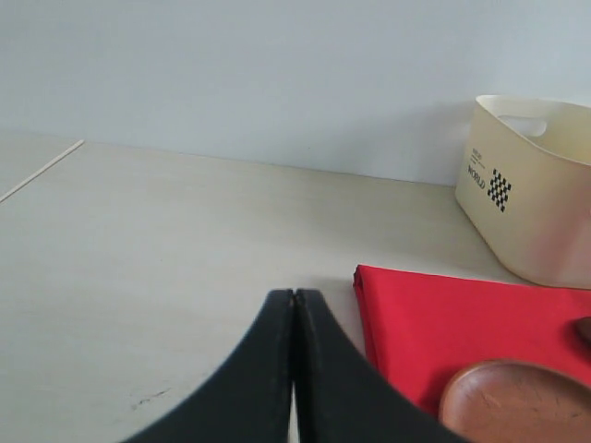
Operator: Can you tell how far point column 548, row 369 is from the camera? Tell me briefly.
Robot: About 322 millimeters from the camera.
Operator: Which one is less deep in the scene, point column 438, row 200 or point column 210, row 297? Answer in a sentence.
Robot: Point column 210, row 297 is in front.
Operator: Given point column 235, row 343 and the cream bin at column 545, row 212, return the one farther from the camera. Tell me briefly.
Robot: The cream bin at column 545, row 212.
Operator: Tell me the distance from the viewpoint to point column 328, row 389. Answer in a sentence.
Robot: It's roughly 72 millimeters from the lens.
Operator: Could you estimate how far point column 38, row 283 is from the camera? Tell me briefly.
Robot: 389 millimeters or so.
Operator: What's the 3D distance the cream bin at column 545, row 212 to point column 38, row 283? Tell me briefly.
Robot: Best guess: 456 millimeters.
